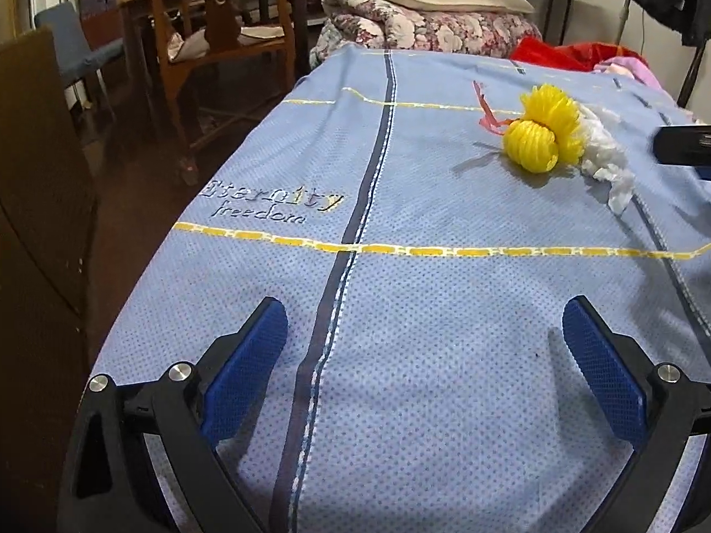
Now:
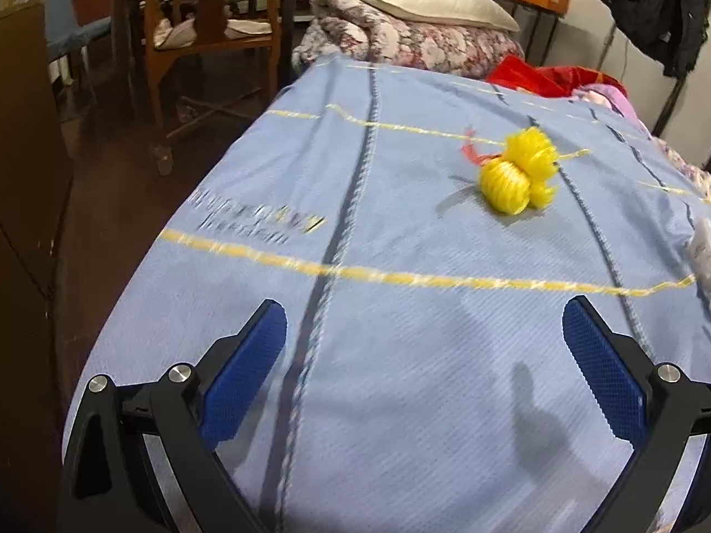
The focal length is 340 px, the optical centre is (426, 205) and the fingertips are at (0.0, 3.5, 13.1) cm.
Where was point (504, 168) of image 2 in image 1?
[525, 126]
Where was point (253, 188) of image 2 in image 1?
[268, 174]
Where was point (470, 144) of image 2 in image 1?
[491, 112]
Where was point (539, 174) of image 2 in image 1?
[562, 126]
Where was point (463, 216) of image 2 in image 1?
[491, 184]
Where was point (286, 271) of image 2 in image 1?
[303, 251]
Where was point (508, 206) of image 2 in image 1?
[536, 165]
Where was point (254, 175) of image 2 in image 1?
[269, 162]
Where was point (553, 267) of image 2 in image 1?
[592, 233]
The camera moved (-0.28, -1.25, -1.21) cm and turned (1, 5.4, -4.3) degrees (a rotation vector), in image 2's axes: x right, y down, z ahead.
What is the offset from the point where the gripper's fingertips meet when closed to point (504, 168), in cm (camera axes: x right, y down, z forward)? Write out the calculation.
Same point in image 1: (525, 126)
Lens distortion: too large to triangulate
Depth ~ 20.6 cm
Right of the camera ~ 4.9 cm
Down from the camera ~ -2.3 cm
From the fingertips = (right, down, depth) - fingertips = (4.9, -2.3, 20.6) - (0.0, 3.5, 13.1) = (4.9, -5.8, 7.5) cm
Would closing now pinch that exact spot? no
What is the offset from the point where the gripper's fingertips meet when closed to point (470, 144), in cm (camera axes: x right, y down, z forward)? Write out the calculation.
Same point in image 1: (491, 112)
Lens distortion: too large to triangulate
Depth ~ 28.3 cm
Right of the camera = (x - centre x) * depth / focal length = (470 - 426) * 28.3 / 340 = 3.7 cm
Down from the camera = (y - centre y) * depth / focal length = (144 - 205) * 28.3 / 340 = -5.1 cm
From the fingertips = (right, down, depth) - fingertips = (3.7, -5.1, 28.3) - (0.0, 3.5, 13.1) = (3.7, -8.6, 15.2) cm
Would closing now pinch that exact spot? no
